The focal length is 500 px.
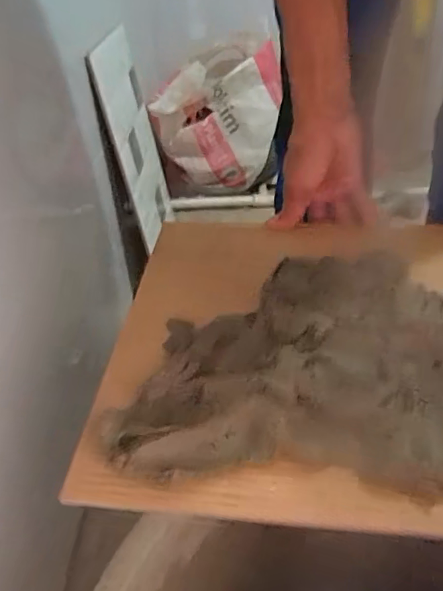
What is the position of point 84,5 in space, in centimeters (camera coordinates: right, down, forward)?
(-25.3, -53.4, 91.5)

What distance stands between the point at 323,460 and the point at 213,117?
1.172m

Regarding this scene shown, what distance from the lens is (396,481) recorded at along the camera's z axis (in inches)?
11.63

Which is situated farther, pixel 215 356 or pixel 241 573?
pixel 241 573

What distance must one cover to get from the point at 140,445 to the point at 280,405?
3.67 inches

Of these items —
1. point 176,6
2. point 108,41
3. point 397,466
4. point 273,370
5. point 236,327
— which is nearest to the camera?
point 397,466

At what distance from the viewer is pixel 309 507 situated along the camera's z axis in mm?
292

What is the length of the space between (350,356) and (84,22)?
871 mm

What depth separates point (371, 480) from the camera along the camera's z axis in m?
0.298

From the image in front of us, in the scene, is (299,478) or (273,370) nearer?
(299,478)

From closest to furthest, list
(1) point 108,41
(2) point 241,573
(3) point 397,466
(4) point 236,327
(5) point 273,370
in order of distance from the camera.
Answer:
(3) point 397,466, (5) point 273,370, (4) point 236,327, (2) point 241,573, (1) point 108,41

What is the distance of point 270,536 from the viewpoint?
1.710ft

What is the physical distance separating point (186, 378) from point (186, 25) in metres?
1.216

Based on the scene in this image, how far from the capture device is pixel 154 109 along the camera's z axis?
1.314m

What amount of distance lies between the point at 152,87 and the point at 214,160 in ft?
0.803

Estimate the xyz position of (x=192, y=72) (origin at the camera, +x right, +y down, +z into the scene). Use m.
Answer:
(-0.077, -0.590, 1.316)

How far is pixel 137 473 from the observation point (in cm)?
30.0

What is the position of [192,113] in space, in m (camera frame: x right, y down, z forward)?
(-0.076, -0.486, 1.335)

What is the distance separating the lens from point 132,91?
0.963 meters

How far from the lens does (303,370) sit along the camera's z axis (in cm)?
35.8

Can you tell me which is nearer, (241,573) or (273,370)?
(273,370)

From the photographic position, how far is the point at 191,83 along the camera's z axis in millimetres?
1321

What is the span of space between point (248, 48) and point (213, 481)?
1.274 m
